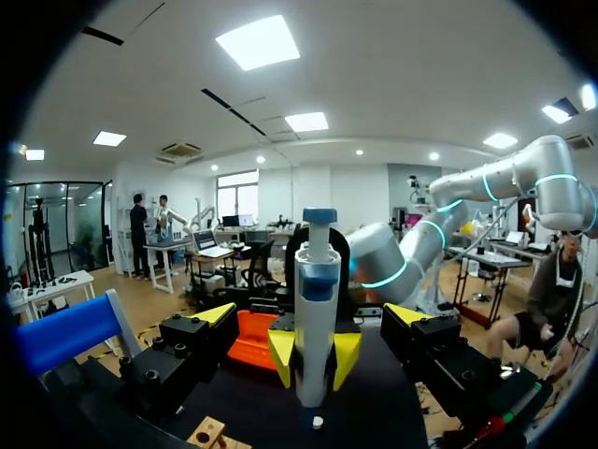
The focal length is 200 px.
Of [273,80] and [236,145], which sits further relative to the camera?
[236,145]

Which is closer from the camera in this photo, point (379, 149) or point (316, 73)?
point (316, 73)

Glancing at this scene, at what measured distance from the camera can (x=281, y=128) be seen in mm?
3072

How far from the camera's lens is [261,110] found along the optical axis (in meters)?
2.363

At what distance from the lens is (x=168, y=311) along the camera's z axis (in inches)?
75.87

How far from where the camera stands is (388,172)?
486.6 cm

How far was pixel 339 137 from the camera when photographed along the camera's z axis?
3474 millimetres

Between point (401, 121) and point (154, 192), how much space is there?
17.905 ft

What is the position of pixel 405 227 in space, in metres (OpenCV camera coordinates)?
(2.458, -0.160, 4.631)

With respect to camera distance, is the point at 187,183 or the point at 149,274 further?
the point at 187,183

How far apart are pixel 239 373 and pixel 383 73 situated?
251.6 cm

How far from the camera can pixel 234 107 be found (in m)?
2.127

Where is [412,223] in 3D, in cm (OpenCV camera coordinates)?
(268.0, -28.4, 466.4)

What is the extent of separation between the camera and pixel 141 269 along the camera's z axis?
10.340ft

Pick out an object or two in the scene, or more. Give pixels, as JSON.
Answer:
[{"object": "pipette", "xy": [316, 309]}]

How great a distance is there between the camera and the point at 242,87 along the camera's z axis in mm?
1717

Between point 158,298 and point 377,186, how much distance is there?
17.581ft

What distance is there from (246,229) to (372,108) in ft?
14.470
